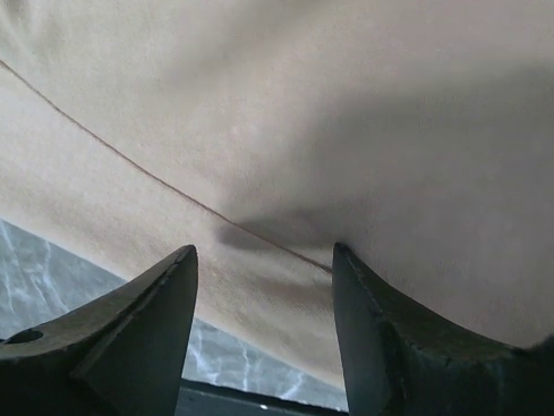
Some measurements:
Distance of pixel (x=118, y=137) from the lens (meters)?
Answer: 0.166 meters.
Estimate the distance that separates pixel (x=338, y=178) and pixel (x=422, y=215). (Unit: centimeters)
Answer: 2.8 centimeters.
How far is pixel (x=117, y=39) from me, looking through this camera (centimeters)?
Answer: 14.5 centimeters.
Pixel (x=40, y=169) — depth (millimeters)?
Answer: 187 millimeters.
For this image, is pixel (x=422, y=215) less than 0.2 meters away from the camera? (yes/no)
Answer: Yes.
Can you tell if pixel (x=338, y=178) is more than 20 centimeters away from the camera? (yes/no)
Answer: No.
